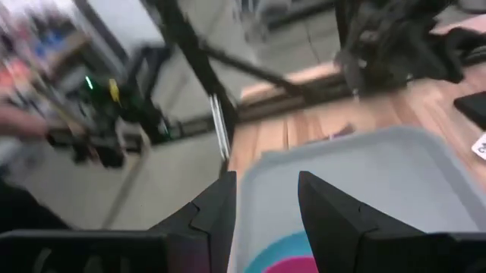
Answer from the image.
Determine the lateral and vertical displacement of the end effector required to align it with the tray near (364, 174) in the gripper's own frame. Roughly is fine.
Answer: right by 201 millimetres, down by 155 millimetres
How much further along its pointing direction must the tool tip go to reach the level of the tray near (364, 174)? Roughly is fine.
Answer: 281 millimetres
